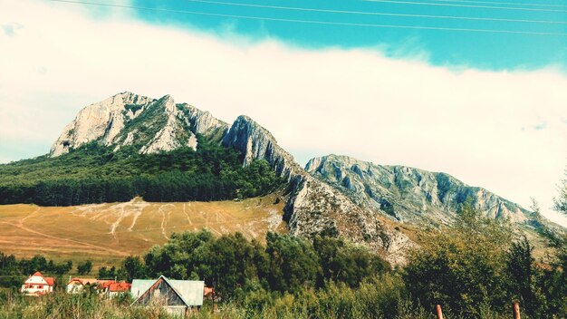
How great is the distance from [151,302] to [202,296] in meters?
44.7

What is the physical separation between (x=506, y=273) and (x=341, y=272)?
5818cm

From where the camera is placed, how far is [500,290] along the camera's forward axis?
18.9 m

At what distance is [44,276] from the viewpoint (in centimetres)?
7712

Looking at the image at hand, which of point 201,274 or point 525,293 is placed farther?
point 201,274

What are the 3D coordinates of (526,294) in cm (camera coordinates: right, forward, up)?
(1307, 1802, -723)

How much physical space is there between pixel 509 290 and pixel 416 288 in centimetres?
571

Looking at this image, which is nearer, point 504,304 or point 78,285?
point 78,285

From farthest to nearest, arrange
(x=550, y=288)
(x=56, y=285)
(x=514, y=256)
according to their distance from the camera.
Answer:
(x=514, y=256)
(x=550, y=288)
(x=56, y=285)

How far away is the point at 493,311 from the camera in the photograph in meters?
17.7

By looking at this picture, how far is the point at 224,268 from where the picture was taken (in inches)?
2916

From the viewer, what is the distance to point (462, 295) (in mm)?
18750

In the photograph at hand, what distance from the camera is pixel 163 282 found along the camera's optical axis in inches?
1957

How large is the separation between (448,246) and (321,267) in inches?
2247

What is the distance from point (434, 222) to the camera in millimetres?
34750

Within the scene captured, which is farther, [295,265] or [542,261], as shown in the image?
[295,265]

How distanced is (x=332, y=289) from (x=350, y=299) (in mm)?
6614

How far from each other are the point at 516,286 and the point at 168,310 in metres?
18.4

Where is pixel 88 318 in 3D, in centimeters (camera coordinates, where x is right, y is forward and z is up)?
(-695, 1193, -566)

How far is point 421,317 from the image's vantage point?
1666 centimetres

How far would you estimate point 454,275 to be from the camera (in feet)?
70.2

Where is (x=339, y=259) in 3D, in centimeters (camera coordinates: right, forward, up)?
(1280, 7706, -2301)

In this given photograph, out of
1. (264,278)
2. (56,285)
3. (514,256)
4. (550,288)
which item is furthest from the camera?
(264,278)
